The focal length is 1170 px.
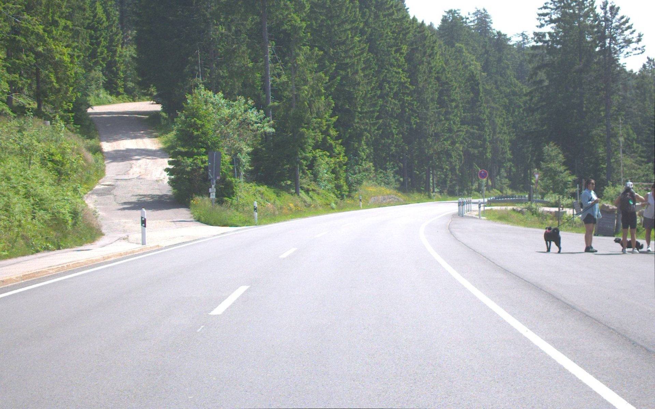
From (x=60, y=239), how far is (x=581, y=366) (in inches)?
959

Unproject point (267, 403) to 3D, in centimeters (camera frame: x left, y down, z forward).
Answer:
(41, 143, 830)

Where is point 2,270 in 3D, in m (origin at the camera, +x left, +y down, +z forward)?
(6.09, 1.31, 22.03)

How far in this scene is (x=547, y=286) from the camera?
58.4 feet

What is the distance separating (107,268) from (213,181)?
118ft

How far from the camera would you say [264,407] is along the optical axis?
8217 mm

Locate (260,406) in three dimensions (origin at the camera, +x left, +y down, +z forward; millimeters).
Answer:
(448, 1414, 8062)

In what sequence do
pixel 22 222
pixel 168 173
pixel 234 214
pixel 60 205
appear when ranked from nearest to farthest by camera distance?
pixel 22 222 < pixel 60 205 < pixel 234 214 < pixel 168 173

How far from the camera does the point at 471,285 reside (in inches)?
709

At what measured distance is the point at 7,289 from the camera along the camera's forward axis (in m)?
18.0

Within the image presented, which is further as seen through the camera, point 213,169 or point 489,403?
point 213,169

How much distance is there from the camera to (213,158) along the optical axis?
58.3 m

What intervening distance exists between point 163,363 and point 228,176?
43709 millimetres

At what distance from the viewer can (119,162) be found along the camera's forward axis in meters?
76.9

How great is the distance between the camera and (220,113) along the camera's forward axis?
60.8m

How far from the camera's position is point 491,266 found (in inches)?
878

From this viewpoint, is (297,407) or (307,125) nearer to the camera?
(297,407)

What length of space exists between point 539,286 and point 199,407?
1067 cm

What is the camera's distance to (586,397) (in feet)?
28.1

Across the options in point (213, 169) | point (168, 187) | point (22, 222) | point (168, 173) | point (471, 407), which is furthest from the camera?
point (168, 173)

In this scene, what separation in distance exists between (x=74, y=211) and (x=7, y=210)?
3943mm

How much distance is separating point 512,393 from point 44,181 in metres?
27.7
